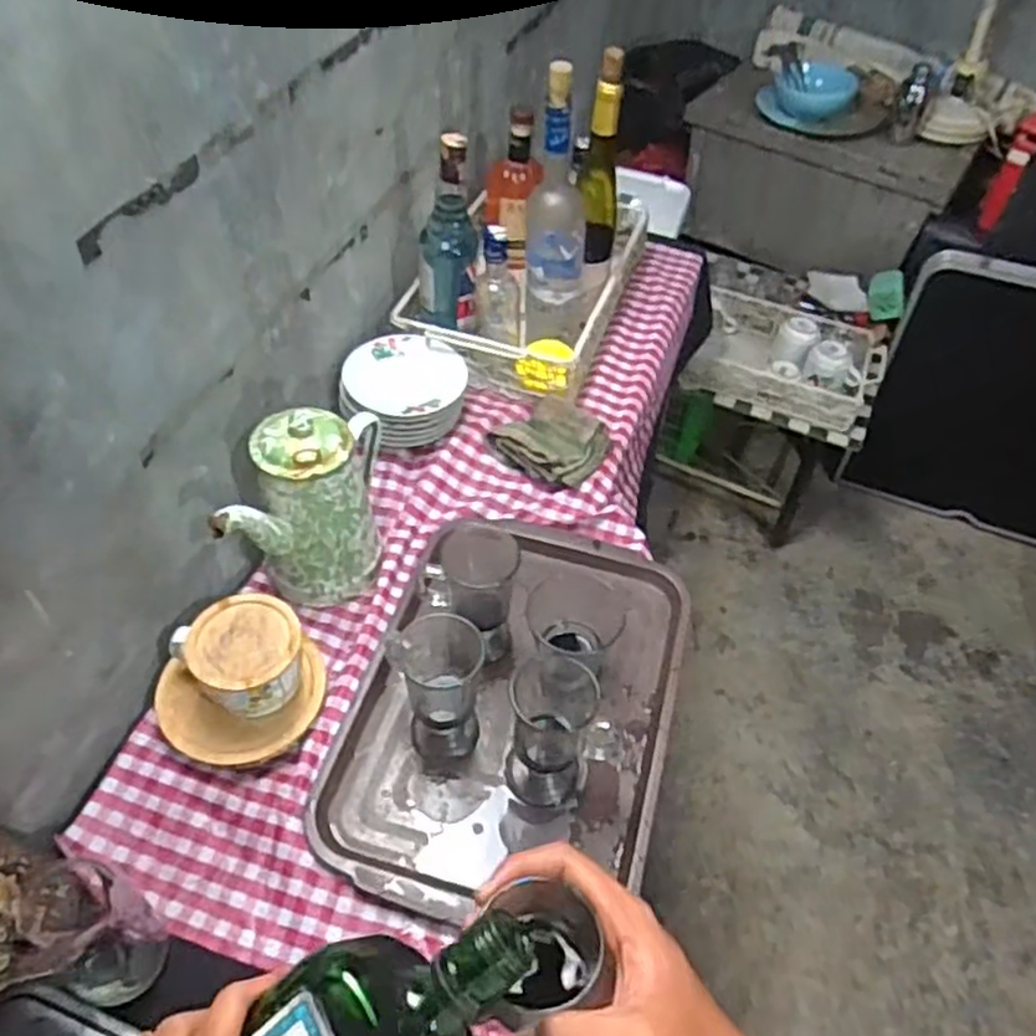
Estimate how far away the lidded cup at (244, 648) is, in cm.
78.5
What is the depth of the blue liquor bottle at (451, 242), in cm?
102.4
